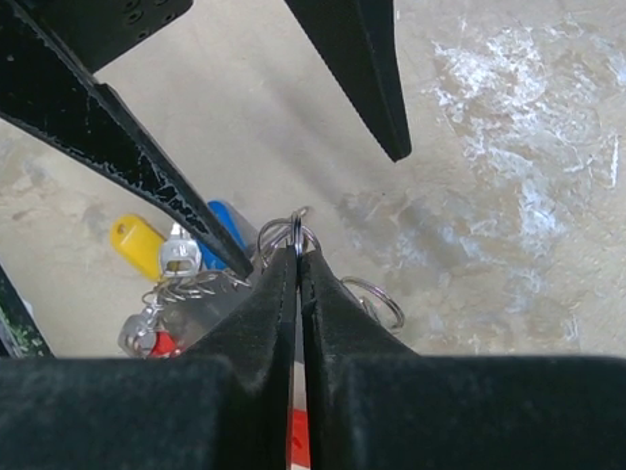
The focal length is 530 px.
depth from camera for the surface at [182, 199]
No need to be exact.
Answer:
13 centimetres.
I wonder if the surface at [123, 134] is further away from the camera than the surface at [495, 331].
Answer:
Nope.
Using depth, how far is the surface at [495, 331] from the surface at [57, 302]? No need to be exact.
Answer:
24 centimetres
